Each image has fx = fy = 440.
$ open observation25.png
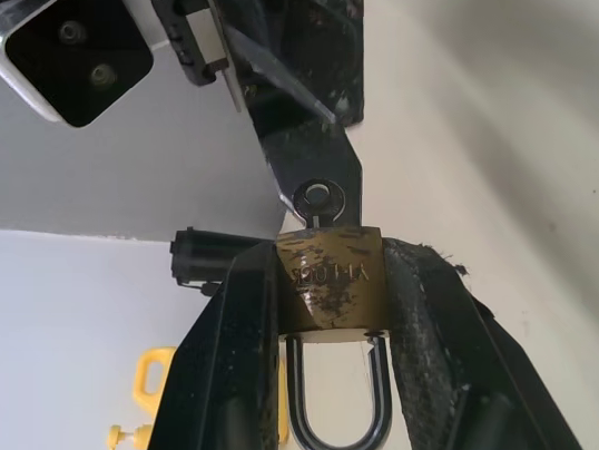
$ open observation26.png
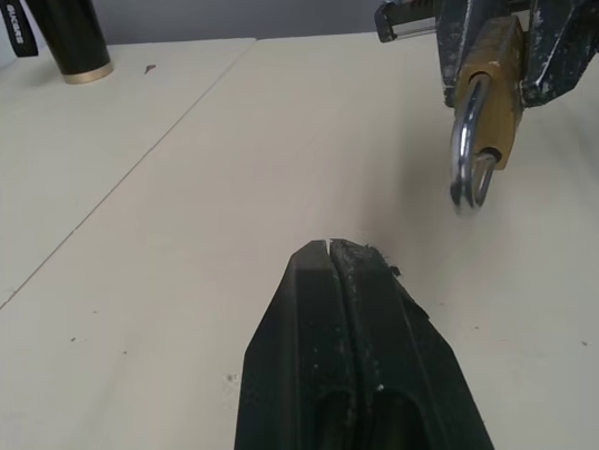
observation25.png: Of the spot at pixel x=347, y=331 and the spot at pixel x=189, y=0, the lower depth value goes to the spot at pixel x=347, y=331.
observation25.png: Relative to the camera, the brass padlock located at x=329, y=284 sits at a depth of eighty-nine millimetres.
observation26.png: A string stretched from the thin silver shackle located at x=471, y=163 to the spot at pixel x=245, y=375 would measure fifty-four millimetres.
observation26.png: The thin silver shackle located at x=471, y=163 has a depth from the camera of eighty millimetres.
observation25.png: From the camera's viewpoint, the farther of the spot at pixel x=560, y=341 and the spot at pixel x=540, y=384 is the spot at pixel x=560, y=341.
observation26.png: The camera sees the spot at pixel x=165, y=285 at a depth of two hundred fifty-four millimetres.
